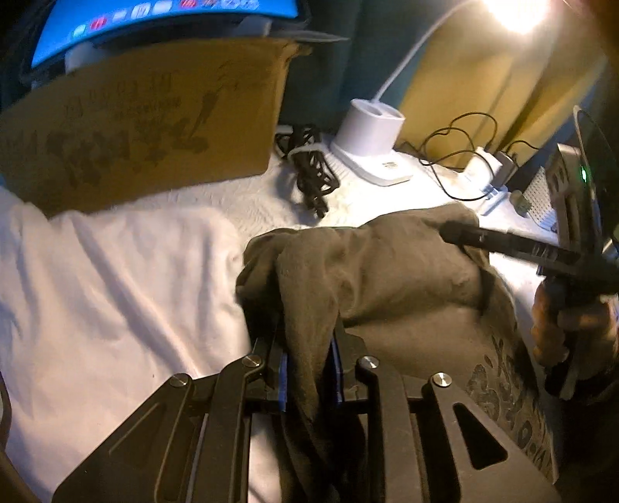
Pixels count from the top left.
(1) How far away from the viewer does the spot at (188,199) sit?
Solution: The spot at (188,199) sits about 17.7 centimetres away.
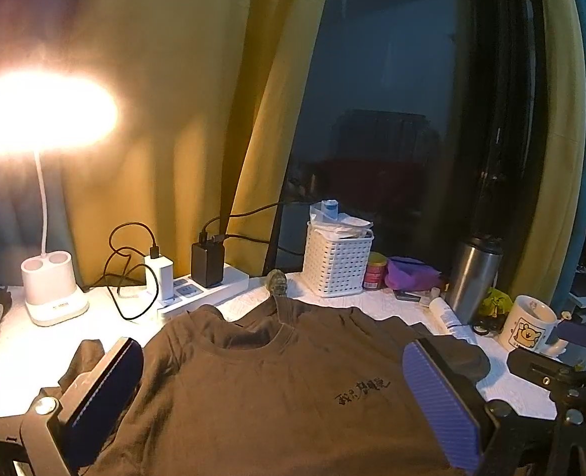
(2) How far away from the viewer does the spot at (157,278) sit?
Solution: The spot at (157,278) sits about 39.9 centimetres away.
